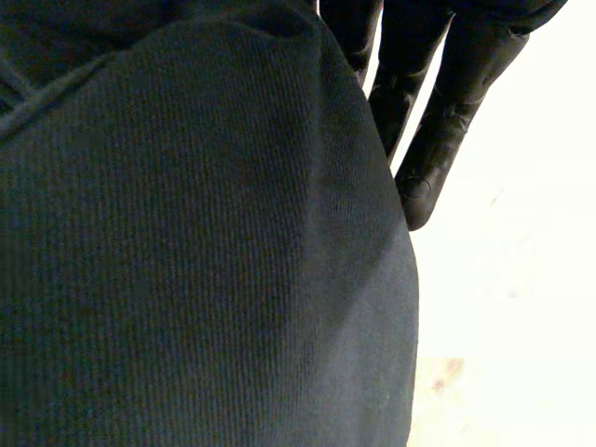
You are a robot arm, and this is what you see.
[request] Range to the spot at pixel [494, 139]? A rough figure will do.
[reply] The camera is 49 cm from the spot at pixel [494, 139].
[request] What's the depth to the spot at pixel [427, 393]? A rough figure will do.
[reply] Roughly 43 cm.
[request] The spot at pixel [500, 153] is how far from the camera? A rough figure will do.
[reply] Approximately 48 cm.
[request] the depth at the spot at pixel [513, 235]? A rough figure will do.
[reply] Estimated at 46 cm.
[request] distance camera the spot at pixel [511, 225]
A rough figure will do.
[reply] About 47 cm.
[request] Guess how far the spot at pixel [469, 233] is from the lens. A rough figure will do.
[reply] About 47 cm.
